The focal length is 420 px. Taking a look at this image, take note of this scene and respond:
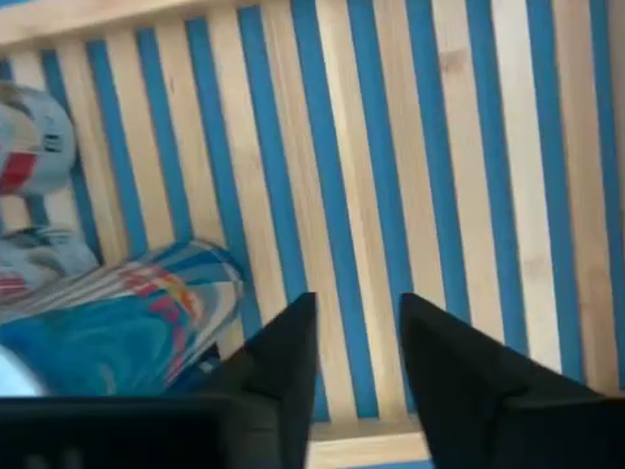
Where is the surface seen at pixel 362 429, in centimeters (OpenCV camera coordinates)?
(2.6, 10.0, 21.4)

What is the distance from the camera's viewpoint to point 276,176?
21.5 centimetres

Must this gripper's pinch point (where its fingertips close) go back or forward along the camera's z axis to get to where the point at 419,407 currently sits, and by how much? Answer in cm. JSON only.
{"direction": "back", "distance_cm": 3.3}

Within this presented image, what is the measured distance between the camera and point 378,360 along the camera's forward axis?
8.46 inches

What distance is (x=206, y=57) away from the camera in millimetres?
214

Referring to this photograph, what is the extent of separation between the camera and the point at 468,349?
7.2 cm

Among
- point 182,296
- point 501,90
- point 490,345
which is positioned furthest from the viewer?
point 501,90

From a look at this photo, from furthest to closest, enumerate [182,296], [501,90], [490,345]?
[501,90], [182,296], [490,345]

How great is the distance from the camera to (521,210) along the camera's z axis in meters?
0.20

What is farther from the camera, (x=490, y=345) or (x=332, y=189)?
(x=332, y=189)

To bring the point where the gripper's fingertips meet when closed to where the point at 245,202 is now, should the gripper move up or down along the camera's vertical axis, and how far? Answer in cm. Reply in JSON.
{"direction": "up", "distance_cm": 3.6}

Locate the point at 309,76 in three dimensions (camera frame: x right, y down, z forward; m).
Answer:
(-0.002, -0.078, 0.208)

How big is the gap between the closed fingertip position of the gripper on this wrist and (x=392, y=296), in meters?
0.11

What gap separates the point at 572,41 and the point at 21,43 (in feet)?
0.87

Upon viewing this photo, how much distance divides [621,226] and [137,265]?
217 millimetres

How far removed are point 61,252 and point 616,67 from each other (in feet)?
0.90

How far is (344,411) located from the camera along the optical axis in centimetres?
21.8

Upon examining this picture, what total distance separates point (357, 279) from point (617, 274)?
0.12 meters

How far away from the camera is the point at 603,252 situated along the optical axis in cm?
19.5

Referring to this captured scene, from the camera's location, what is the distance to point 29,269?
0.18 meters

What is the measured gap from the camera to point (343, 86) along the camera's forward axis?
0.669 ft

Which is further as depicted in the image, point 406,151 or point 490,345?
point 406,151

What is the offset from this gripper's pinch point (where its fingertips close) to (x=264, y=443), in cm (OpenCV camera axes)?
(-1.6, -0.3, -7.4)

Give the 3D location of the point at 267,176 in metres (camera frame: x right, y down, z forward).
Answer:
(-0.023, -0.029, 0.216)

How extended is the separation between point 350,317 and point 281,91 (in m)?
0.12

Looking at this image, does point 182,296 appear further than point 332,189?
No

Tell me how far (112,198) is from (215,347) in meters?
0.10
